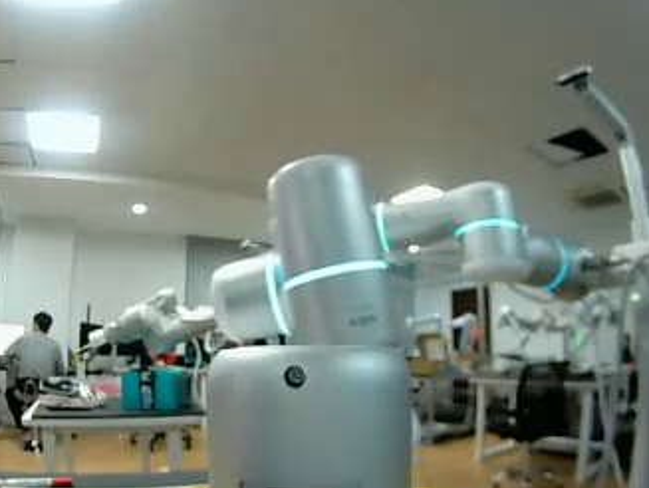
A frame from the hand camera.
Distance of the surface at <221, 159> from the lens?
Answer: ~3.63m
The surface at <189, 268> — depth?
Answer: ~4.99m
i need the depth for the surface at <167, 221>
Answer: ~4.85m
Let me know the depth of the surface at <427, 308>.
Answer: ~5.58m
Say the depth of the surface at <286, 163>.
Answer: ~3.75m
Could you estimate how far the surface at <395, 159> is from the camera?
Answer: ~3.64m
Is the surface at <195, 149> less than 7.7m from the camera?
Answer: yes
What is the true 3D distance from the surface at <427, 308> to the surface at <195, 149>?
Answer: ~3.71m
